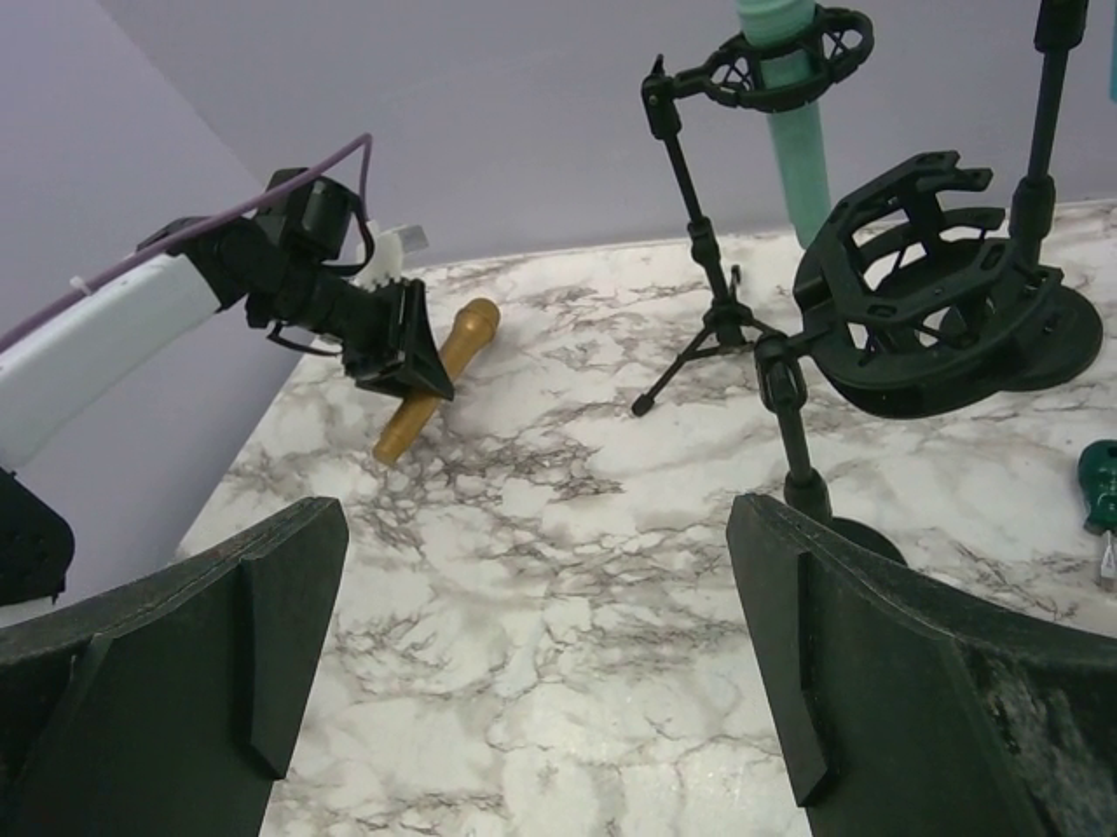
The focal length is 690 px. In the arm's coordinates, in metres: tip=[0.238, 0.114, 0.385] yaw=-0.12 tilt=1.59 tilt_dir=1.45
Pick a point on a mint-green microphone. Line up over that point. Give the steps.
Mint-green microphone: at (800, 140)
Spot straight below the gripper: (794, 832)
Gap right in the picture ≈ 0.116 m
Gap up in the picture ≈ 0.355 m
Picture right, in the arm's axes = (cos(yaw), sin(yaw)) = (cos(-0.12), sin(-0.12)) = (0.993, -0.120)
Picture up, in the arm's axes = (-sin(yaw), cos(yaw)) = (0.120, 0.993)
Move = gap right × picture right + gap up × picture up = 0.116 × (0.993, -0.120) + 0.355 × (0.120, 0.993) = (0.158, 0.339) m
Target = tip + move = (0.238, 0.114) + (0.158, 0.339) = (0.396, 0.453) m
Distance to move = √(0.158² + 0.339²) = 0.374 m
Lined up to begin with (within 0.02 m)? 0.374 ≥ 0.02, so no
